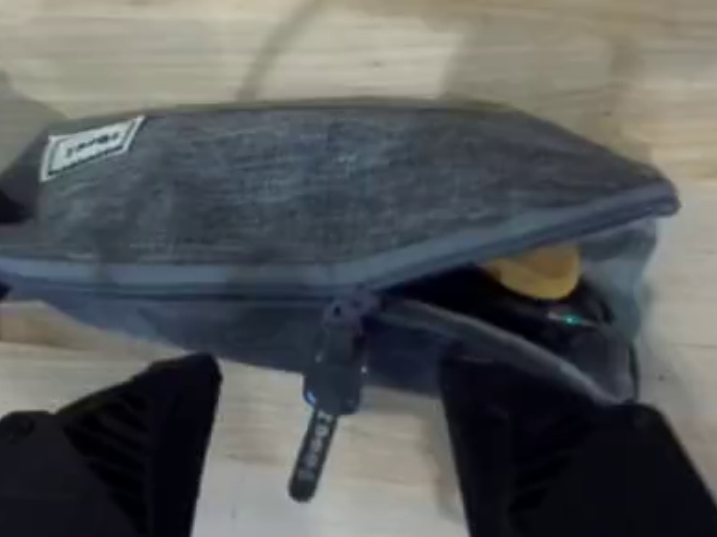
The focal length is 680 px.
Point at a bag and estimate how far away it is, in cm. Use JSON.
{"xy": [271, 237], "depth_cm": 19.0}
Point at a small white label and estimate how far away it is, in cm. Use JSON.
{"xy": [102, 141], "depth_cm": 22.5}
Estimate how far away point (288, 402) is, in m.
0.291
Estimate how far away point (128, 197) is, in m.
0.205
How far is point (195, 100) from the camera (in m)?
0.258
